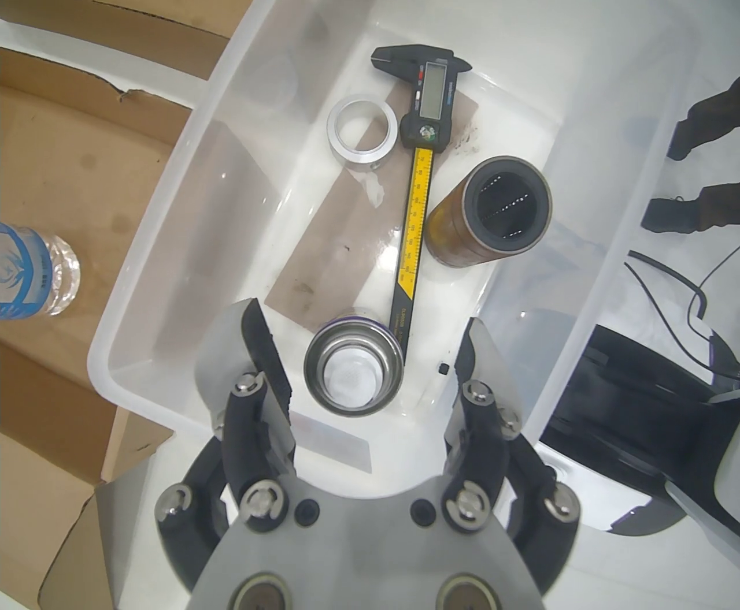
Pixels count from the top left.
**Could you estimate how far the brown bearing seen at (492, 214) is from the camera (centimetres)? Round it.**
17

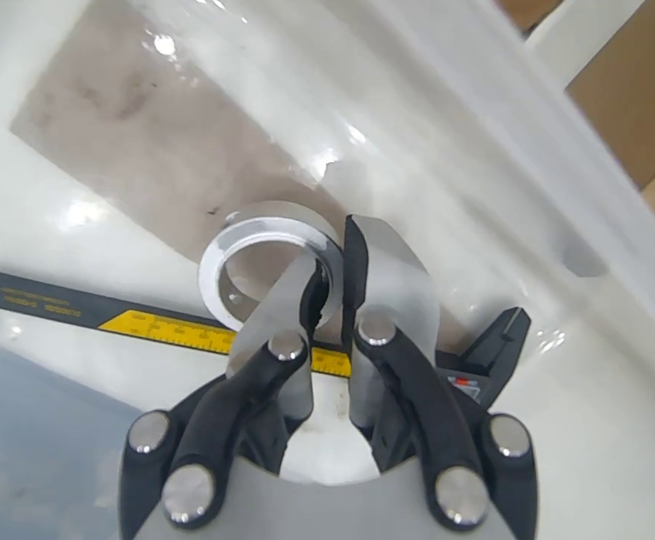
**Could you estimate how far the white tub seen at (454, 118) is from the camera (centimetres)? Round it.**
12

